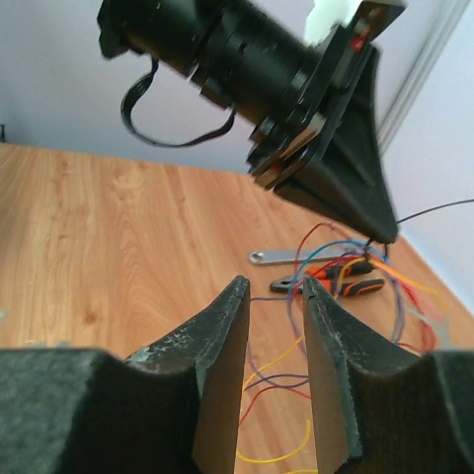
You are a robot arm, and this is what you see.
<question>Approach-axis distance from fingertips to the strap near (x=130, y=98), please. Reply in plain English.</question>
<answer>Along the gripper's pointing direction, the strap near (x=130, y=98) lies ahead of the fingertips by 14.1 centimetres.</answer>
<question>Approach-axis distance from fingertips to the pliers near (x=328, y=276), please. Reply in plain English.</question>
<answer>Along the gripper's pointing direction, the pliers near (x=328, y=276) lies ahead of the fingertips by 24.1 centimetres.</answer>
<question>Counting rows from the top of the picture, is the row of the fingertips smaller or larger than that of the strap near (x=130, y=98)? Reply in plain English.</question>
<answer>The row number is larger for the fingertips.</answer>
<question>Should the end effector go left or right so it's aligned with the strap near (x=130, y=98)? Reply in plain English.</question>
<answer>Horizontally, the strap near (x=130, y=98) is offset from the gripper to the left.</answer>
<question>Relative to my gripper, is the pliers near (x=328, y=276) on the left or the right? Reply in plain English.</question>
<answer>The pliers near (x=328, y=276) lies to the gripper's right.</answer>
